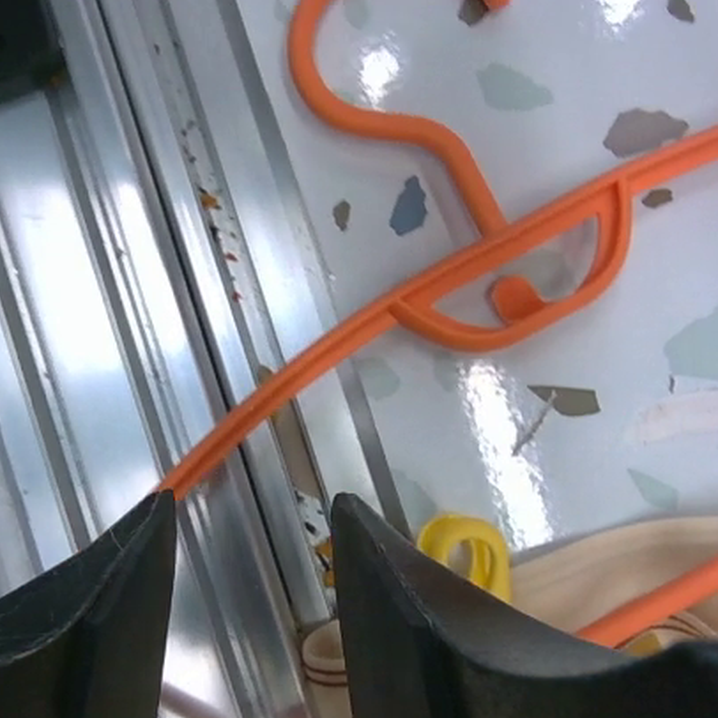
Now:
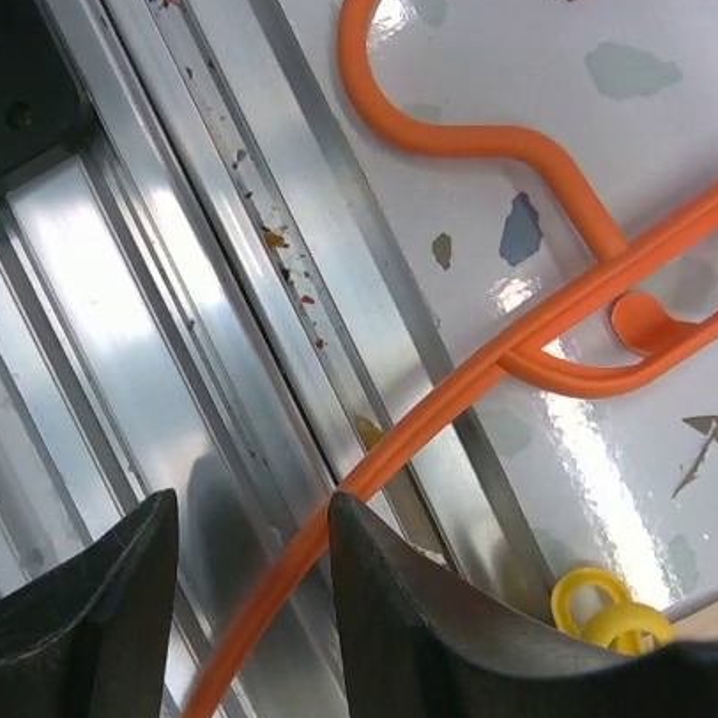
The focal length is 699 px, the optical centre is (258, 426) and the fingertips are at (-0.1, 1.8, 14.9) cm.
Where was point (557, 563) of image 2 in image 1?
[411, 502]
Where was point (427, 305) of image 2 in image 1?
[326, 263]
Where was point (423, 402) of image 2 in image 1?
[315, 343]
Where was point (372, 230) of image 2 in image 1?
[290, 196]
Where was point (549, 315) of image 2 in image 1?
[438, 272]
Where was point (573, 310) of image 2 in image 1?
[460, 271]
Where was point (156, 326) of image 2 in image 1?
[94, 267]
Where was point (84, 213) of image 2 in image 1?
[43, 150]
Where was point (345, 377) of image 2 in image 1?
[254, 329]
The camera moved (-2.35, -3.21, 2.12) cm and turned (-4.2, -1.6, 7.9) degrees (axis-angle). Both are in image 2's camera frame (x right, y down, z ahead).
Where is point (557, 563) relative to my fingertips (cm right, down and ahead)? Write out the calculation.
In image 1: (411, 502)
Lens distortion: small
Without the rotation = (411, 502) rotated by (4.2, 1.6, -7.9) degrees = (436, 428)
Parallax in y = 428 - 563 = -135 px
Pixels from centre = 428 - 426 = 2 px
Depth = (focal length × move down - pixels from centre × move ahead) / parallax = (699 × (-3.21) - 2 × 2.12) / (-135) = (-2243.79 - 4.24) / (-135) = -2248.03 / (-135) = 16.7 cm
Right of the camera = (x - centre x) × depth / focal length = (557 - 258) × 16.7 / 699 = 7.1 cm
Down from the camera = (y - centre y) × depth / focal length = (563 - 426) × 16.7 / 699 = 3.3 cm
From the fingertips = (right, down, depth) - fingertips = (7.1, 3.3, 16.7) - (-0.1, 1.8, 14.9) = (7.2, 1.5, 1.8) cm
Between the fingers? no
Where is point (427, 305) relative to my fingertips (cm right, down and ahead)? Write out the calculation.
In image 1: (326, 263)
Lens distortion: small
Without the rotation = (326, 263) rotated by (4.2, 1.6, -7.9) degrees = (320, 198)
Parallax in x = 320 - 427 = -107 px
Pixels from centre = 320 - 258 = 62 px
Depth = (focal length × move right - pixels from centre × move ahead) / parallax = (699 × (-2.35) - 62 × 2.12) / (-107) = (-1642.65 - 131.44) / (-107) = -1774.09 / (-107) = 16.6 cm
Right of the camera = (x - centre x) × depth / focal length = (427 - 258) × 16.6 / 699 = 4.0 cm
Down from the camera = (y - centre y) × depth / focal length = (305 - 426) × 16.6 / 699 = -2.9 cm
From the fingertips = (right, down, depth) - fingertips = (4.0, -2.9, 16.6) - (-0.1, 1.8, 14.9) = (4.1, -4.7, 1.7) cm
Between the fingers? no
